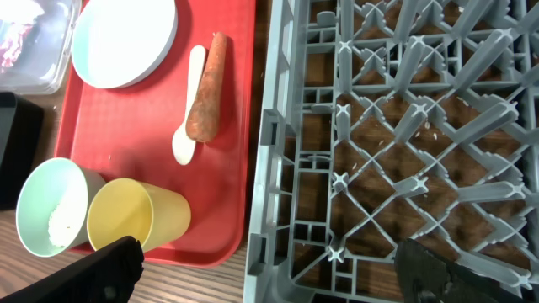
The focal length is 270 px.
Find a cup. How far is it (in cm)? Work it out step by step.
Position in the image: (135, 214)
Opposite edges: (89, 213), (190, 217)
Size in pixels = √((190 - 89)² + (217 - 213)²) = 101 px
Actual size ≈ 10.1 cm
Distance = focal length × actual size / size in pixels = 270 × 10.1 / 101 = 27.0 cm
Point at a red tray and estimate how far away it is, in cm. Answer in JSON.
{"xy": [237, 168], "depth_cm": 31.8}
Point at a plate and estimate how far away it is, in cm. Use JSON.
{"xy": [125, 38], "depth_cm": 40.9}
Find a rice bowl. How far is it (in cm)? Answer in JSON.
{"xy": [50, 206], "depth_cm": 36.2}
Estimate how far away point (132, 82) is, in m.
0.383
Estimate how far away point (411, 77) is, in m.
0.240
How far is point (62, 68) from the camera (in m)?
0.440
